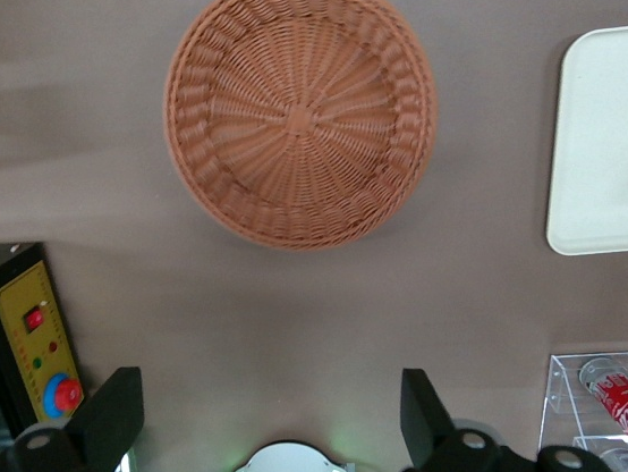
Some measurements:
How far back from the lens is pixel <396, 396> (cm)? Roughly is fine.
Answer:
66 centimetres
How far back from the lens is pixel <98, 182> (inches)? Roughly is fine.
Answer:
22 inches
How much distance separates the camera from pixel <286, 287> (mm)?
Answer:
603 millimetres
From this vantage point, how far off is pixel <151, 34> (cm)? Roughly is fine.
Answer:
49 centimetres
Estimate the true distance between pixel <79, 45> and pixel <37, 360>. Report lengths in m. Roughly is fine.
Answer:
0.39 metres
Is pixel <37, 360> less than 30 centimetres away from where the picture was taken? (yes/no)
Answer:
No
